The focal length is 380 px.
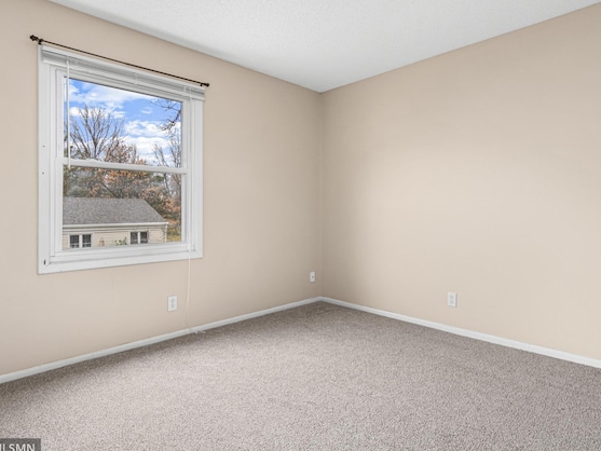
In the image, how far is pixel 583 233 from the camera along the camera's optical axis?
2606mm

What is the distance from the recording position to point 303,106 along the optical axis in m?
4.30

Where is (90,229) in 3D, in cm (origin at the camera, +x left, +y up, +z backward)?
(156, -3, -288)

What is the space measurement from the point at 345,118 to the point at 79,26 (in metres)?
2.56

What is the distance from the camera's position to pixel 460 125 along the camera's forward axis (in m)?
3.27

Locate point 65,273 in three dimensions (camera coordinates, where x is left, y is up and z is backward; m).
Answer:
(1.64, -0.34, -2.71)

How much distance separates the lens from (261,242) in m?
3.94

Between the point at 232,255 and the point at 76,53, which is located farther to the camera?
the point at 232,255

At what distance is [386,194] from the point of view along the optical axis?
3.85 m

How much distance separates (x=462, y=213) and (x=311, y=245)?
1.79 metres

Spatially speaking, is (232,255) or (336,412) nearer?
(336,412)

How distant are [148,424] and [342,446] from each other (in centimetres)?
100

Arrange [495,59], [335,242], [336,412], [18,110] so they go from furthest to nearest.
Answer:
[335,242]
[495,59]
[18,110]
[336,412]

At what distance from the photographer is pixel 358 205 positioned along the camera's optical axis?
413 cm

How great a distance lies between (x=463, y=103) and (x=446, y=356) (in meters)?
2.12

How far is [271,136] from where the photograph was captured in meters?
3.97

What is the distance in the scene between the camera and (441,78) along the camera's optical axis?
3.37m

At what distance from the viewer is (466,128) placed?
323cm

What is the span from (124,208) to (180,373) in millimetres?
1367

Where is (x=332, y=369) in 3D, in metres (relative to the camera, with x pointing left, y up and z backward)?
(-0.23, -1.00, -2.62)

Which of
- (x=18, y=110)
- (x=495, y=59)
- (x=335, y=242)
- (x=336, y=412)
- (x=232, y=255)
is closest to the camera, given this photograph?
(x=336, y=412)

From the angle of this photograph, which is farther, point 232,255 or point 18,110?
point 232,255

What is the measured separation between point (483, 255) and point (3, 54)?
146 inches
